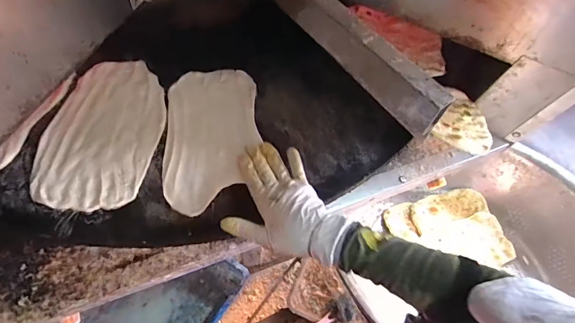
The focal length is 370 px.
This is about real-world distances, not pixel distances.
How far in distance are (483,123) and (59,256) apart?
2.266 feet

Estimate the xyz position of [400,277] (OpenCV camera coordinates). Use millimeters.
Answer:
(121, 124, 391)

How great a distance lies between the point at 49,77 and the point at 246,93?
0.268m

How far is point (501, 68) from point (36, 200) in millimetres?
701

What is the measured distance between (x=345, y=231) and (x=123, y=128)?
350 millimetres

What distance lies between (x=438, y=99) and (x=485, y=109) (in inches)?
13.66

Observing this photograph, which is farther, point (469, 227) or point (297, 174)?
point (469, 227)

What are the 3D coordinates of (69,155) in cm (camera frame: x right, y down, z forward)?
(-30.1, -0.8, 50.4)

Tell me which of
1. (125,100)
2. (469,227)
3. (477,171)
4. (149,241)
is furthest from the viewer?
(477,171)

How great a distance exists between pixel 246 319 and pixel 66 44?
3.693ft

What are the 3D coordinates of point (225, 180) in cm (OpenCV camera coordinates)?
(-8.8, 2.7, 51.8)

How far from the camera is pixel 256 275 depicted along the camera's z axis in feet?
4.487

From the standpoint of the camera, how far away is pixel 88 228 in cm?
47.3

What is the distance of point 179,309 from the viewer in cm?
84.1

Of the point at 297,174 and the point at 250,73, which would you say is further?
the point at 250,73

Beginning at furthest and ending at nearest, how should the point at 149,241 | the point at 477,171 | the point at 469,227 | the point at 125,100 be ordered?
the point at 477,171 > the point at 469,227 > the point at 125,100 > the point at 149,241

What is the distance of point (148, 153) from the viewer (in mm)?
523

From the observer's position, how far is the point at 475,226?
948 millimetres

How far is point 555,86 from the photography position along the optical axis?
0.575 meters

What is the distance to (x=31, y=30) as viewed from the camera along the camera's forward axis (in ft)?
1.248

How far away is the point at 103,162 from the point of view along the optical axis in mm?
504

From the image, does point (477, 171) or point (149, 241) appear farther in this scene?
point (477, 171)

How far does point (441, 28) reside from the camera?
0.563m
